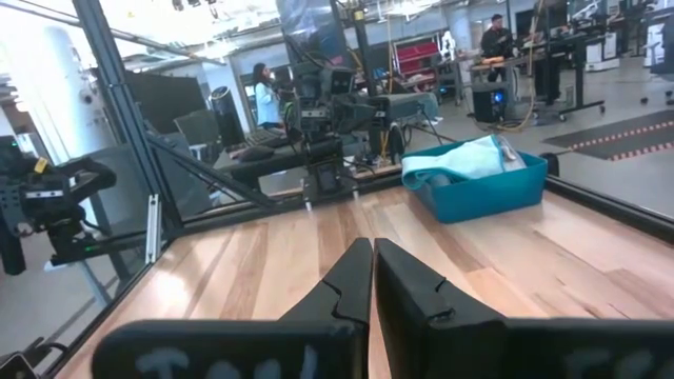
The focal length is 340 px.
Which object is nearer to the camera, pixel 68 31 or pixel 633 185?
pixel 633 185

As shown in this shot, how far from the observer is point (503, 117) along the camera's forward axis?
4.527 meters

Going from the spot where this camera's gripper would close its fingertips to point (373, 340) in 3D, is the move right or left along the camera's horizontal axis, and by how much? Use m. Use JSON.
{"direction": "right", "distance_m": 0.024}

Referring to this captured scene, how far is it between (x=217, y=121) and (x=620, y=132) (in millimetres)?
3810

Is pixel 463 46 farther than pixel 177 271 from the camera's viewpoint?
Yes

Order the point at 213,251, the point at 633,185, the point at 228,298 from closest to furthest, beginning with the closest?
the point at 228,298, the point at 213,251, the point at 633,185

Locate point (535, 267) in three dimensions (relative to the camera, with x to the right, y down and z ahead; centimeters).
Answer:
(22.7, 8.8, 39.1)

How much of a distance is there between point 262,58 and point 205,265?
161.20 inches

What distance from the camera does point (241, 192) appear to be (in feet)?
2.521

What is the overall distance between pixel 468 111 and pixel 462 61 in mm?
670

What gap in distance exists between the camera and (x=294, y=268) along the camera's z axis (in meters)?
0.514

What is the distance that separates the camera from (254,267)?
54.6 cm

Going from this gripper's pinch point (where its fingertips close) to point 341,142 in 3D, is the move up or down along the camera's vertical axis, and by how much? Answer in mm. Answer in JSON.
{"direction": "up", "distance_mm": 125}

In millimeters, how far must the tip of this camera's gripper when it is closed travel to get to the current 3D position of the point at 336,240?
469

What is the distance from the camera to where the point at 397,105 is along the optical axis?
1.222 meters

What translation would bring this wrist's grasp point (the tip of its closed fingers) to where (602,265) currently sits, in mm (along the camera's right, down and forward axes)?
(278, 63, 261)

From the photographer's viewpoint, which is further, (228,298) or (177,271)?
(177,271)

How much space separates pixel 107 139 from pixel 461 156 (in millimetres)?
4184

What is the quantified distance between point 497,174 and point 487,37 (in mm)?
4729

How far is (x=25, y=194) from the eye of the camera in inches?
26.88

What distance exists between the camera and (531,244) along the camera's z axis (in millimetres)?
439

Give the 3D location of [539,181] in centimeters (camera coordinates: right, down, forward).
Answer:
(30.8, -1.5, 52.2)

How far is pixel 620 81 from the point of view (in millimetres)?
4669

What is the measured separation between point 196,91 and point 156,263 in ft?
12.091

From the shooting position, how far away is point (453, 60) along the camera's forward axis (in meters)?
4.606

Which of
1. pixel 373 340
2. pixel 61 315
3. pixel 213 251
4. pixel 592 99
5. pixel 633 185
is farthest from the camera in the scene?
pixel 592 99

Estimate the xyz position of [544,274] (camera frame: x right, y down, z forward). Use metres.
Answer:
(0.230, 0.092, 0.378)
